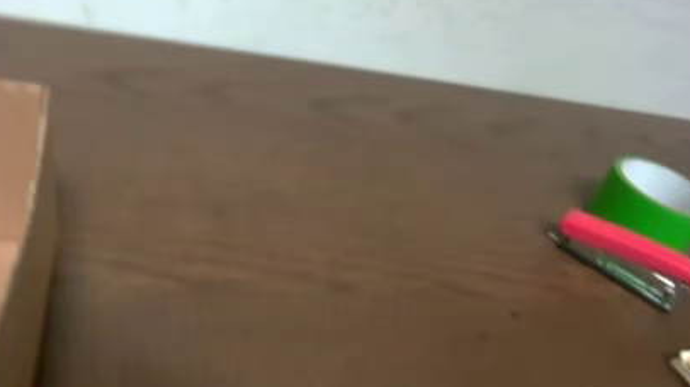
Between the spot at pixel (x=673, y=316) and the spot at pixel (x=405, y=157), the nearer to the camera turns out to be the spot at pixel (x=673, y=316).
Between the spot at pixel (x=55, y=155) and the spot at pixel (x=476, y=216), the nearer to the camera turns out to be the spot at pixel (x=55, y=155).
Between the spot at pixel (x=551, y=92) and the spot at pixel (x=22, y=124), the nearer to the camera turns out to be the spot at pixel (x=22, y=124).
The depth at the spot at pixel (x=510, y=16) is sixty-six centimetres.
